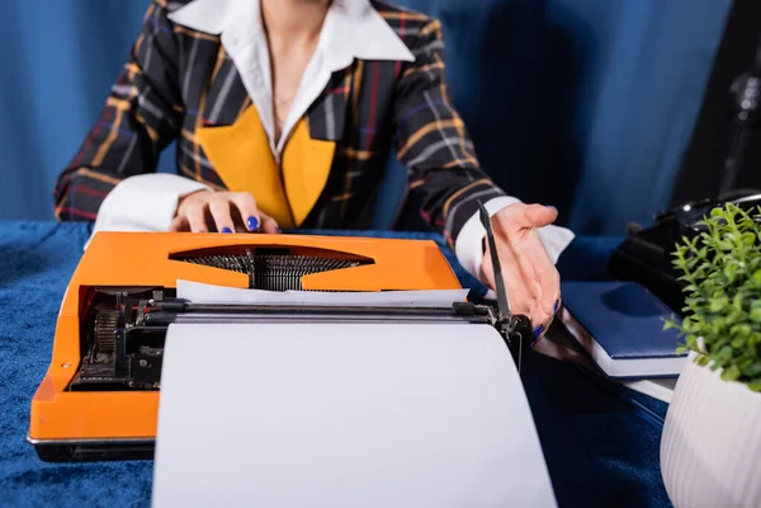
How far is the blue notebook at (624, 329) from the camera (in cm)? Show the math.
Endpoints: (568, 329), (679, 329)
Real size ≈ 13.5 cm
Size in pixels = 679 - 568 = 111 px
Focal length ≈ 610 px
Depth = focal length * real size / size in pixels = 610 * 13.5 / 111 = 74.2 cm
